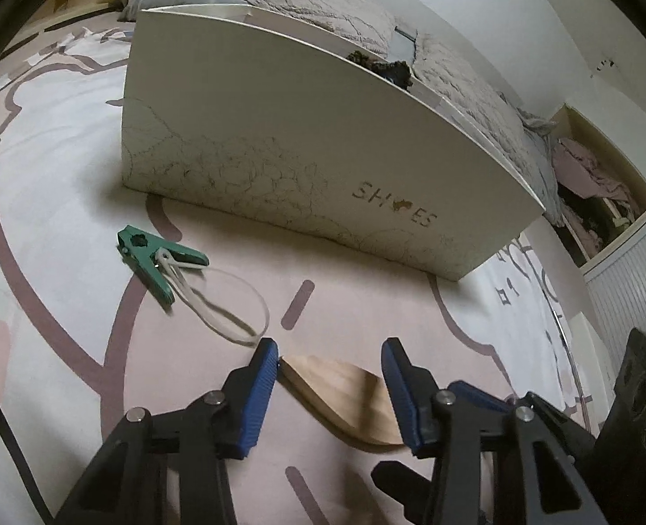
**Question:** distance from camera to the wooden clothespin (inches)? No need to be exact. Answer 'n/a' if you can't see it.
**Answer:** n/a

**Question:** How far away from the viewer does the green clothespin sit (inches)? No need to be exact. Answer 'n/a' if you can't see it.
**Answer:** 4 in

